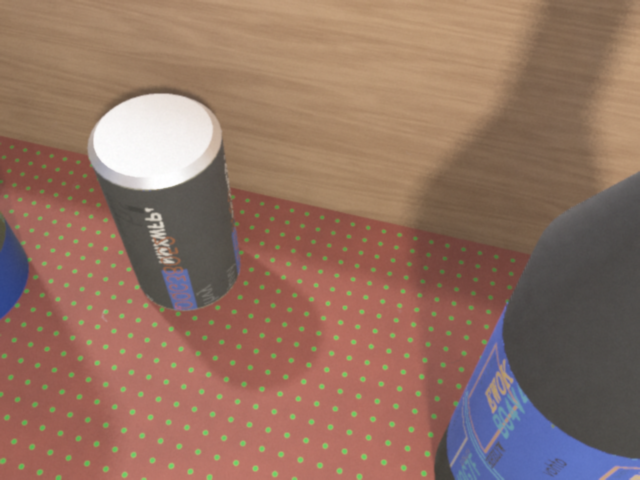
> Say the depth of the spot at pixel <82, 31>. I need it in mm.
380 mm
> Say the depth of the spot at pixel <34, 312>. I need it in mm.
397 mm
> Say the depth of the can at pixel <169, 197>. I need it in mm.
310 mm
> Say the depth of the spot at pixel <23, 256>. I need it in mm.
409 mm
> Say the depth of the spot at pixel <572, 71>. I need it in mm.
313 mm
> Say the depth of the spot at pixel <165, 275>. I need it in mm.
363 mm
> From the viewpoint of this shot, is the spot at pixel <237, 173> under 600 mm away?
Yes
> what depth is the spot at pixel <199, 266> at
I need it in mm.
363 mm
